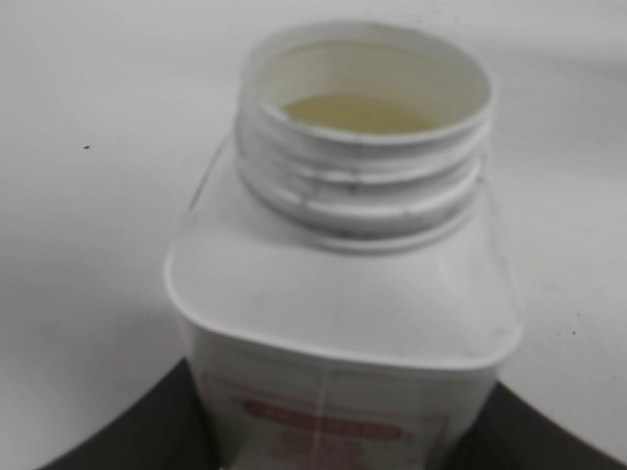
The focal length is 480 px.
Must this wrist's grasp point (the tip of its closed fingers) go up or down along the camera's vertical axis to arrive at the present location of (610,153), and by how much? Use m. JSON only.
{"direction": "up", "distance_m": 0.068}

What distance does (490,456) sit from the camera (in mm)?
71

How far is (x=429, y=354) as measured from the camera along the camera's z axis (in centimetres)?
10.2

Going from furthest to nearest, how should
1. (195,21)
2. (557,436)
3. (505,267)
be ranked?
(195,21) → (505,267) → (557,436)

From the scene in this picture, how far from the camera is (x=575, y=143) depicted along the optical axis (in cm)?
25.4

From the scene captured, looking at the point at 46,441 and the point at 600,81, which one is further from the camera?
the point at 600,81

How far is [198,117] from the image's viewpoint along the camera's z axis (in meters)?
0.227

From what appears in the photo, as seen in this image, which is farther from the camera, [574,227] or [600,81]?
[600,81]

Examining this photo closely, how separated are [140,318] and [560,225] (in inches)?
6.90

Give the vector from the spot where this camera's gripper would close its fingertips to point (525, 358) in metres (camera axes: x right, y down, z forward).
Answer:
(0.069, 0.015, 0.046)

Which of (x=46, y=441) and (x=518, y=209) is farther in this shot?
(x=518, y=209)

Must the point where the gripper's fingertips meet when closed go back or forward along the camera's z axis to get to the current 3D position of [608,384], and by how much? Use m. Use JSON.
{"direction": "forward", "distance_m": 0.045}

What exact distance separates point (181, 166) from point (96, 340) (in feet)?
0.267

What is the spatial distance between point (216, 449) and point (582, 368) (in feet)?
0.433

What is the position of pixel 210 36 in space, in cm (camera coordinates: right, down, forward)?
(-6.0, -10.4, 27.1)

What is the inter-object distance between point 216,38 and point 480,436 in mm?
251

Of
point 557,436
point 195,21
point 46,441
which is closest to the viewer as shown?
point 557,436

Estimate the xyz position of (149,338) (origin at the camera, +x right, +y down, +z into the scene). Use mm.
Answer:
(-54, 37, 155)

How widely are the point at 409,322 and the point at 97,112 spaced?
0.538 feet

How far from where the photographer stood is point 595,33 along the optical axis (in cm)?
34.7

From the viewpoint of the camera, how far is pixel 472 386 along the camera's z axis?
0.088 m

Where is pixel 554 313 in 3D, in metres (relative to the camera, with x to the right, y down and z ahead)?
(0.088, 0.034, 0.180)

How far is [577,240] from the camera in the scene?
8.16 inches

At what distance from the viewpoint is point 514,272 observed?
189 millimetres

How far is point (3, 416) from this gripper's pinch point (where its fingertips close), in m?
0.093

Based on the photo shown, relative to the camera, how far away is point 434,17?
0.320m

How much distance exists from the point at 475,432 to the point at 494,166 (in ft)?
0.575
